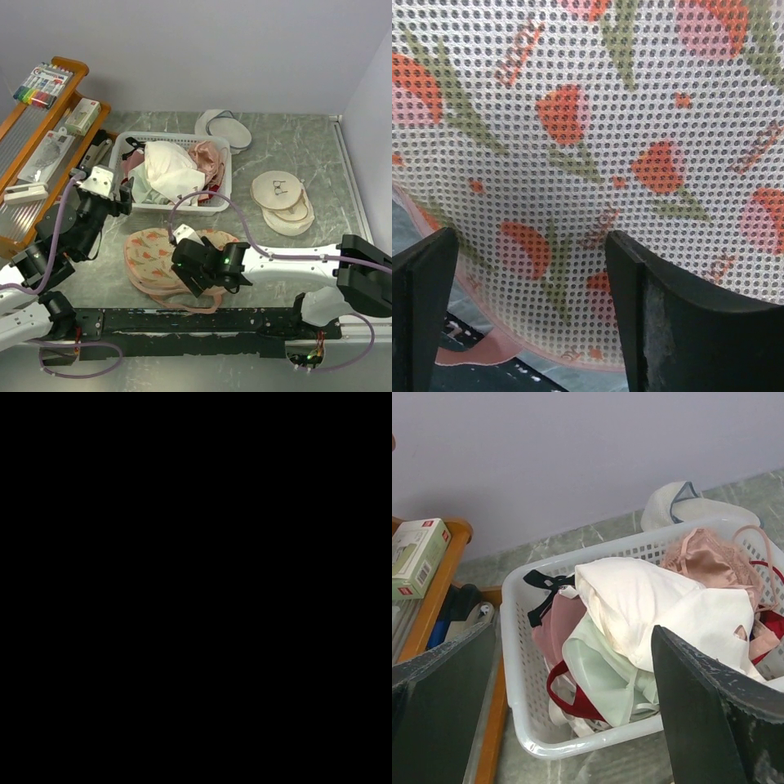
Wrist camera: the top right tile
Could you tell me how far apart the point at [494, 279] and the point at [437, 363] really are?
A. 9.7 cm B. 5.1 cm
A

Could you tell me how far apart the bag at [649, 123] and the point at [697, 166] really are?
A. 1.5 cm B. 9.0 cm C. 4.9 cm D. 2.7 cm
D

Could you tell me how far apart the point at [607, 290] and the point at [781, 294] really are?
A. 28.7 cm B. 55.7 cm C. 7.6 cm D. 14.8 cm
C

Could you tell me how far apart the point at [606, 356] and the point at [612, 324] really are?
1.6 cm

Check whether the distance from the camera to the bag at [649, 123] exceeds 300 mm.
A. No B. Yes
A

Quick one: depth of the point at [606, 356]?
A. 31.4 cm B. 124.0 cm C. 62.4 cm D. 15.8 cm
D

